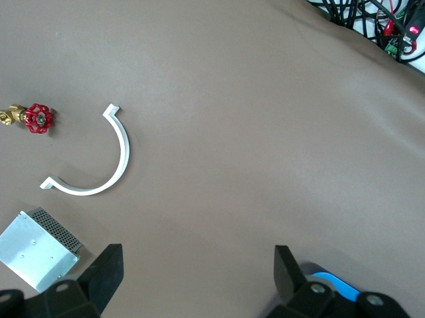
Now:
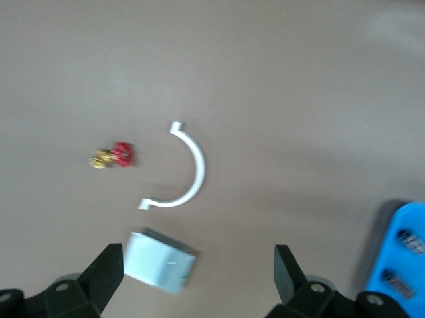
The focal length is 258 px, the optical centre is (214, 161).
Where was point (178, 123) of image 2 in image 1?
[115, 108]
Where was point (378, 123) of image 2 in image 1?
[320, 181]
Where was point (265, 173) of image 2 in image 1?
[191, 193]
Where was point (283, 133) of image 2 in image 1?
[223, 158]
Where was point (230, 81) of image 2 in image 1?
[185, 83]
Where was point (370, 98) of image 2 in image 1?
[320, 153]
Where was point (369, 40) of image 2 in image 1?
[337, 95]
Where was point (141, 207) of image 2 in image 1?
[42, 184]
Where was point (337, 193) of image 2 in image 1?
[257, 238]
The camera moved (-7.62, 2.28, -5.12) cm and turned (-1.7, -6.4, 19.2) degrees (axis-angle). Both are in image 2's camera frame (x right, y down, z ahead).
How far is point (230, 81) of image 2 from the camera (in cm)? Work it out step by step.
In image 1: (185, 83)
Lens distortion: small
With the camera's turn undone = (185, 83) rotated by (1.7, 6.4, -19.2) degrees = (188, 85)
Parallax in x = 188 − 230 = -42 px
Pixels from centre = 188 − 214 = -26 px
Depth = (focal length × move right − pixels from centre × move ahead) / parallax = (258 × (-7.62) − (-26) × (-5.12)) / (-42) = (-1965.96 − 133.12) / (-42) = -2099.08 / (-42) = 50.0 cm
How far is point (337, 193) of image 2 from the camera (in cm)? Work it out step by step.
In image 1: (257, 238)
Lens distortion: small
With the camera's turn undone = (257, 238) rotated by (1.7, 6.4, -19.2) degrees = (309, 208)
Parallax in x = 309 − 337 = -28 px
Pixels from centre = 309 − 214 = 95 px
Depth = (focal length × move right − pixels from centre × move ahead) / parallax = (258 × (-7.62) − 95 × (-5.12)) / (-28) = (-1965.96 − (-486.4)) / (-28) = -1479.56 / (-28) = 52.8 cm
